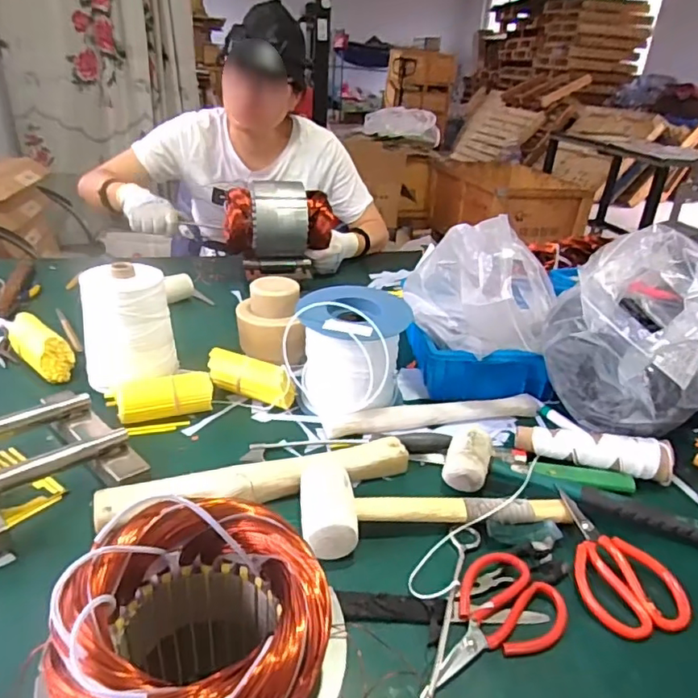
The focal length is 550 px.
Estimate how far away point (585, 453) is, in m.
0.654
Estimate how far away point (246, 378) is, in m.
0.747
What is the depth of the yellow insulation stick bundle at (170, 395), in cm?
71.6
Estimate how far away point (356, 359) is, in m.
0.681
